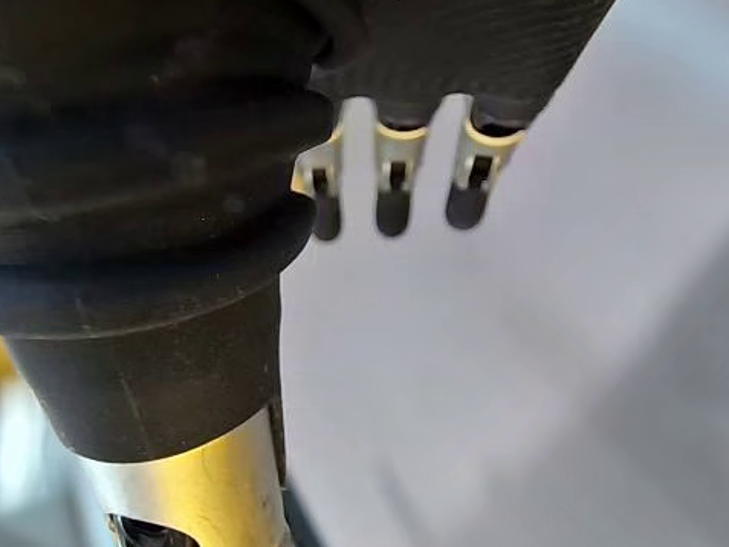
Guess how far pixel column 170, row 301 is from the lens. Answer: 5.4 centimeters
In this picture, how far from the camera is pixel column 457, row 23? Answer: 7.9 centimeters
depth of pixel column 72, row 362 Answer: 5.9 centimeters
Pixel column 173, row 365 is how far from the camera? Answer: 6.2 centimeters
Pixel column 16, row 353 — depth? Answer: 5.9 centimeters
